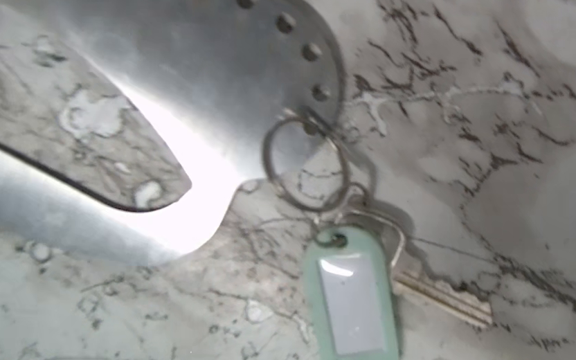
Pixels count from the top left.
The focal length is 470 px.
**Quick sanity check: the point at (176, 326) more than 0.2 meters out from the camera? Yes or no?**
No

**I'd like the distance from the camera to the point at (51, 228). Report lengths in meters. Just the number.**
0.143

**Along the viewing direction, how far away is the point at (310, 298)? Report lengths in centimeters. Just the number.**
13.5

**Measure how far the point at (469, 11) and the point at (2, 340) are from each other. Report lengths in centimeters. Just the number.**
14.9

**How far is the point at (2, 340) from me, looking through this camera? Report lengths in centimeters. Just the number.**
15.5

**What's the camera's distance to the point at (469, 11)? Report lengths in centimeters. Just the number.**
10.6

